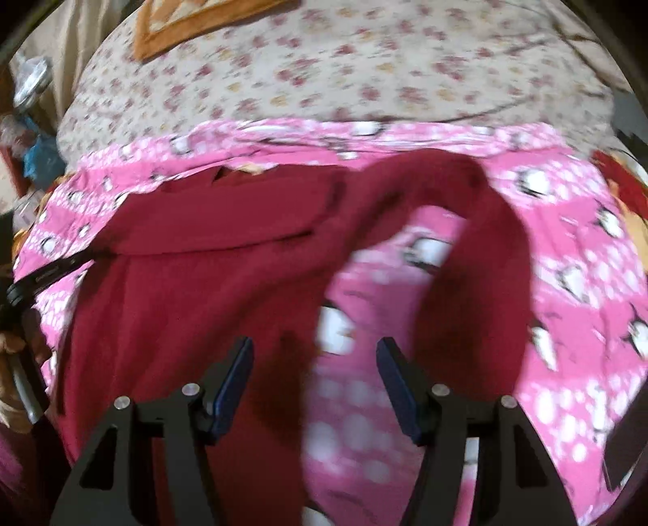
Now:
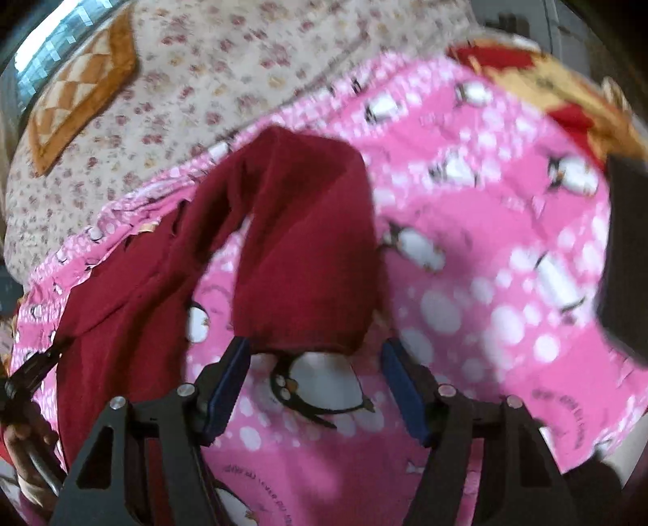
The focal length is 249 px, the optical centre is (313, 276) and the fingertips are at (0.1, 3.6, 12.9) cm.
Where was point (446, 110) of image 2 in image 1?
[585, 223]
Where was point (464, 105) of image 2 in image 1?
[599, 227]
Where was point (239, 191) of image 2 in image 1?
[413, 202]
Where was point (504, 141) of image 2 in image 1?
[614, 280]
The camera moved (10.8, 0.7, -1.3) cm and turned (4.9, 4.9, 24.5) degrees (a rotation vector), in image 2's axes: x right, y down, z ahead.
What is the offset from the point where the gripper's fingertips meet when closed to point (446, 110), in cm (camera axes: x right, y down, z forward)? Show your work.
Same point in image 1: (585, 223)
Lens distortion: too large to triangulate
Estimated depth ≈ 19.3 cm
Right of the camera ≈ 14.3 cm
Down from the camera ≈ -17.8 cm
From the fingertips = (right, down, depth) - fingertips = (14.3, -17.8, 19.3) - (0.1, 3.6, 12.9) = (14.2, -21.4, 6.4) cm
Would the fingertips close on that exact spot? no
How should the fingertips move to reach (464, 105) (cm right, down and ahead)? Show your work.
Same point in image 1: (599, 227)
Lens distortion: too large to triangulate
Estimated depth ≈ 17.4 cm
Right of the camera ≈ 15.6 cm
Down from the camera ≈ -17.6 cm
From the fingertips = (right, down, depth) - fingertips = (15.6, -17.6, 17.4) - (0.1, 3.6, 12.9) = (15.5, -21.2, 4.5) cm
Would the fingertips close on that exact spot? no
